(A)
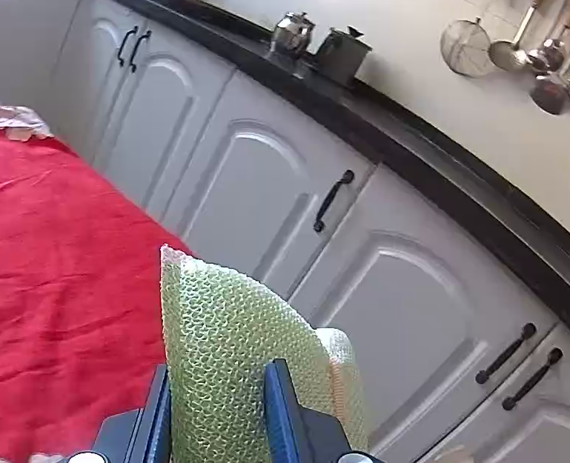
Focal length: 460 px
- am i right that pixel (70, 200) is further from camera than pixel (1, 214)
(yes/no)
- Yes.
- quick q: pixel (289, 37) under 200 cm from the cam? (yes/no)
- Yes.
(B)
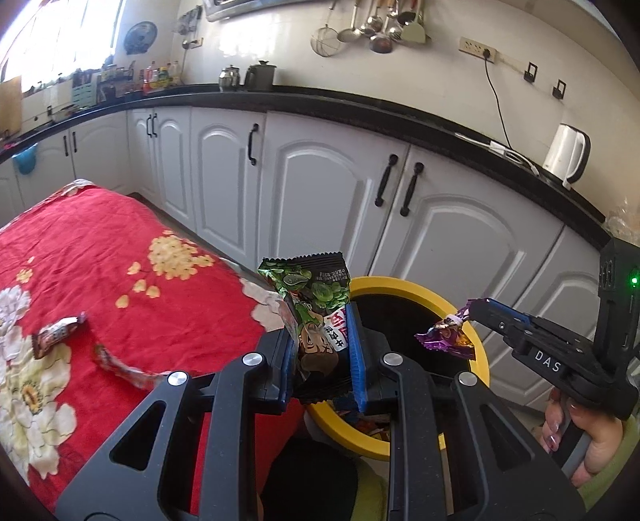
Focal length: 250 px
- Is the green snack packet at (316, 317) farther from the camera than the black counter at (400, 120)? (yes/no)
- No.
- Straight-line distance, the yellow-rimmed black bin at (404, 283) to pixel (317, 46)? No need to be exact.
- Best guess: 112 cm.
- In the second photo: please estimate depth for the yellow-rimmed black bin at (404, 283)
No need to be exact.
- Roughly 38 cm.
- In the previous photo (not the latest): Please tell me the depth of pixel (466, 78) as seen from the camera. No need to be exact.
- That's 117 cm.
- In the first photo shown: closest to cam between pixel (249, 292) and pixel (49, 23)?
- The nearer one is pixel (249, 292).
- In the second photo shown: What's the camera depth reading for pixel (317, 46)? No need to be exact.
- Maybe 84 cm.
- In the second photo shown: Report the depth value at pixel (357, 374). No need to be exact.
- Its depth is about 7 cm.
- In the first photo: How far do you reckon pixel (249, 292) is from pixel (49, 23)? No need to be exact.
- Just about 156 cm.
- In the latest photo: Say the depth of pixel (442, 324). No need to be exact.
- Its depth is about 19 cm.
